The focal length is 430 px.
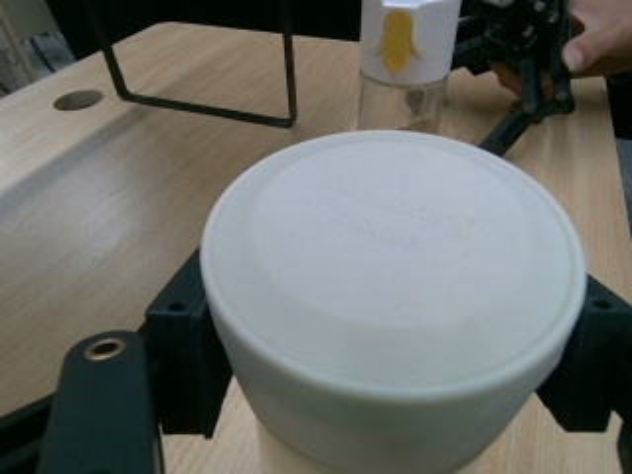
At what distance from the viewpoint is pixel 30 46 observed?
152.9 cm

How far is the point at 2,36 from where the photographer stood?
51.23 inches

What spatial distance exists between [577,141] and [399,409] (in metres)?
0.372

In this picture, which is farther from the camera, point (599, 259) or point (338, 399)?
point (599, 259)

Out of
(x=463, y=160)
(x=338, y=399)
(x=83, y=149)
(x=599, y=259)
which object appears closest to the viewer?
(x=338, y=399)

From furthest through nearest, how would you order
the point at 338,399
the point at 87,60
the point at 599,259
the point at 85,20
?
1. the point at 85,20
2. the point at 87,60
3. the point at 599,259
4. the point at 338,399

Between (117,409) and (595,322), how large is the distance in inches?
2.75

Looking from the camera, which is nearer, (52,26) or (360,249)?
(360,249)

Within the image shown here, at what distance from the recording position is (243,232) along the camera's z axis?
7.2 centimetres

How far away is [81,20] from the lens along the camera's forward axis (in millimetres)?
1275

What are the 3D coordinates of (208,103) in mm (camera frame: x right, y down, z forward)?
(-104, -129, 418)

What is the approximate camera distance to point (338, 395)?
0.175 feet

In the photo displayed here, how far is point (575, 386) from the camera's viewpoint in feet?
0.226

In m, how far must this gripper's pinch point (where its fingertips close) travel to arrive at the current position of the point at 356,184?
0.039

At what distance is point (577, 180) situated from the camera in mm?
305

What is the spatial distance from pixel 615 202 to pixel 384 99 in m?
0.174

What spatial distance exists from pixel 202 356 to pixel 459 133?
34.3cm

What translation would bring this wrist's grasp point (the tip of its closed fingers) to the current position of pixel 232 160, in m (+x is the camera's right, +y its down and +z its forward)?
(-0.078, -0.068, 0.227)

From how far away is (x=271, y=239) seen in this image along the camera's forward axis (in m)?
0.071

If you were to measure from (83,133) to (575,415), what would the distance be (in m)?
0.417

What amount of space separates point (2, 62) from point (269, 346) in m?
1.716

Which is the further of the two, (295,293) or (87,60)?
(87,60)

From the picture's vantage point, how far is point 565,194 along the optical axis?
0.292m

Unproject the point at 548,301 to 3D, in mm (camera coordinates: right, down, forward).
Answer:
(33, 9, 61)

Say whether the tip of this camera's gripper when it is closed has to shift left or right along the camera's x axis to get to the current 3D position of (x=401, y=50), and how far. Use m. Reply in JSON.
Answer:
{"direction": "right", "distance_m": 0.037}

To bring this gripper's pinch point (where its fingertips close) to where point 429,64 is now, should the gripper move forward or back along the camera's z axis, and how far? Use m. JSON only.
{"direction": "forward", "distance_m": 0.134}

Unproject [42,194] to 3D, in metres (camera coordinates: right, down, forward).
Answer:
(-0.200, -0.031, 0.316)
